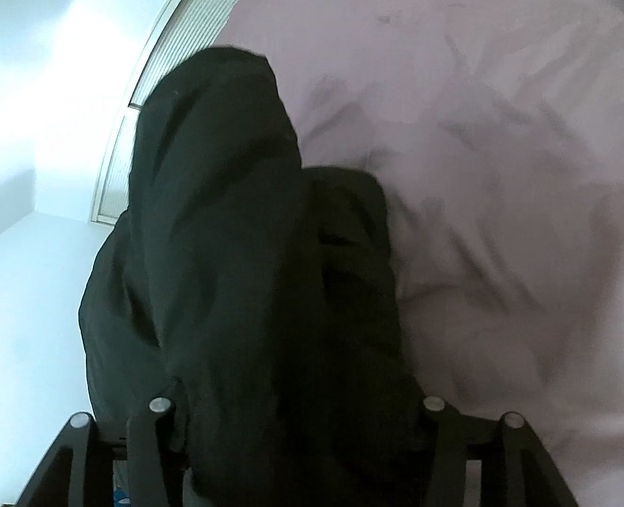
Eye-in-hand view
point (118, 195) distance to camera ... 144 centimetres
further back: point (121, 59) or point (100, 212) ... Point (100, 212)
closest to lens, point (60, 327) or point (112, 144) ... Point (60, 327)
point (98, 196) depth value ... 137 centimetres
